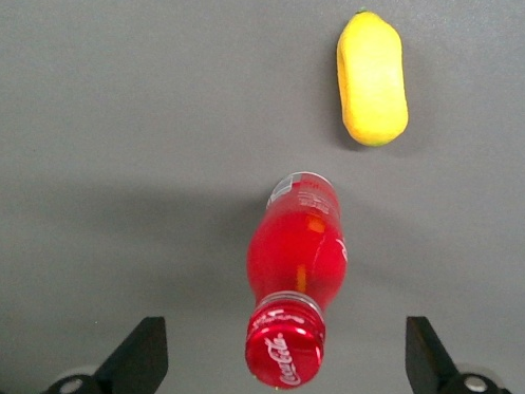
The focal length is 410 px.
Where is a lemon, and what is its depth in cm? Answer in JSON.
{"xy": [372, 78], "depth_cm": 25.2}
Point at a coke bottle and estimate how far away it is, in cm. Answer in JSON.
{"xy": [293, 259], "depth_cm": 17.7}
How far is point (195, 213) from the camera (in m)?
0.319
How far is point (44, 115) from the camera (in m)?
0.301
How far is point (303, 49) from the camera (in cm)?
29.1
